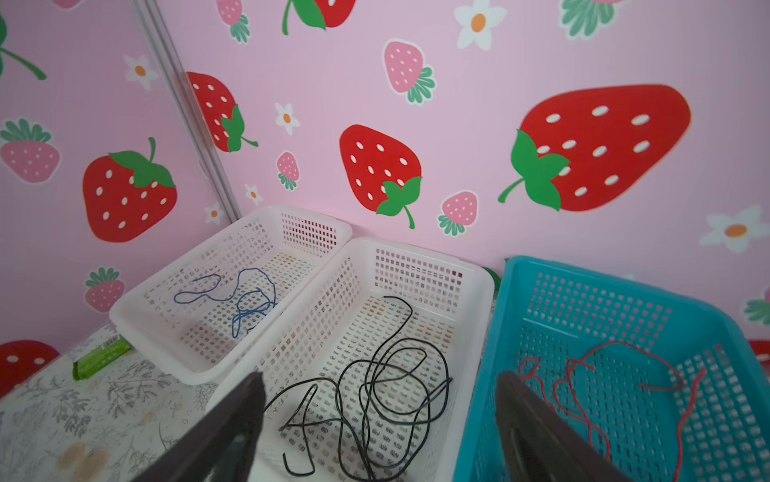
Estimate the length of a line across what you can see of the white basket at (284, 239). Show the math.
True size ≈ 36.0 cm
Edge pixels: (150, 359), (292, 207)
Apparent size = √((292 − 150)² + (359 − 207)²) = 208 px
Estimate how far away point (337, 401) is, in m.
0.38
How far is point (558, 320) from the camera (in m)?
0.45
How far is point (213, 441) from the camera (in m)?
0.07
